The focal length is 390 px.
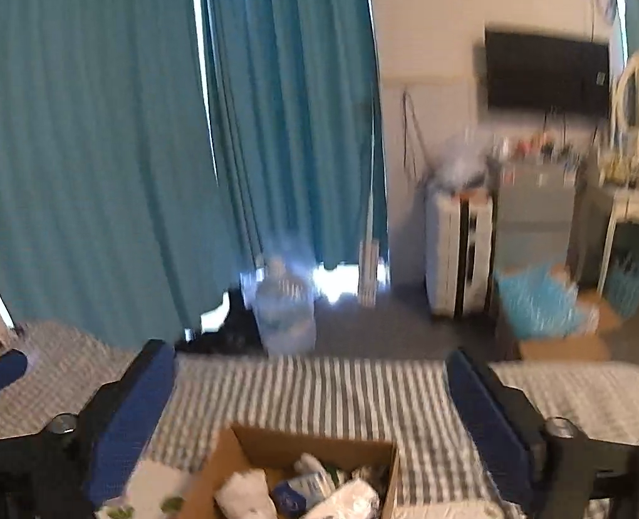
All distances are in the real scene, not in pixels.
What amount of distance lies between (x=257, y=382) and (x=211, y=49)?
1908 millimetres

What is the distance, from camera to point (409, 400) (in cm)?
59.2

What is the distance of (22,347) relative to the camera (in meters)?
0.78

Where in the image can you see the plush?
[250, 515]

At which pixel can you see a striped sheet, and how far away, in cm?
(313, 384), 64.4 cm

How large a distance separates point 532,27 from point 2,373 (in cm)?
223.1

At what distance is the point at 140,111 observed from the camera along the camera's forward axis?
1426mm

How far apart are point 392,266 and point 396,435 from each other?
174.5cm

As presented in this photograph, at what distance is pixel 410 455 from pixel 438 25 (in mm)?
1908

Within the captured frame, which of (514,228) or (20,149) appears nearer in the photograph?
(20,149)

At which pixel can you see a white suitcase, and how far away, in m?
(457, 252), 1.680 m

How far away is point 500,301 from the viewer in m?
1.48

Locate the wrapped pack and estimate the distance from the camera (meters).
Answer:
(344, 509), 0.334 meters

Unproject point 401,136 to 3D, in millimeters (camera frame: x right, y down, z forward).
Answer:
(434, -639, 1925)

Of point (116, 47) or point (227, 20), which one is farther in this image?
point (227, 20)

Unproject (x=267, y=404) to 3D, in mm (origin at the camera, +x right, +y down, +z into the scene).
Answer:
(-86, 244, 615)

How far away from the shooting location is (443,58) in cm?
169.9

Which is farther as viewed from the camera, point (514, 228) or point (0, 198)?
point (514, 228)

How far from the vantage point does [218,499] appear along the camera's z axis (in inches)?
15.85

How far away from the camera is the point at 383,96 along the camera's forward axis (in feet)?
6.12

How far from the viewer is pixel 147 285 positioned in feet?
5.01

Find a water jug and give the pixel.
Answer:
[285, 308]
